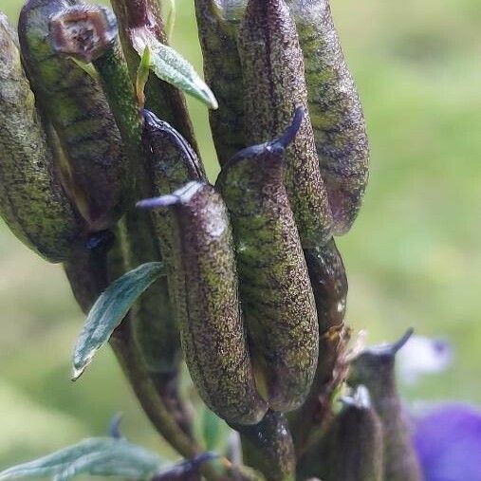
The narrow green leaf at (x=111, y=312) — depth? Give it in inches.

3.5 in

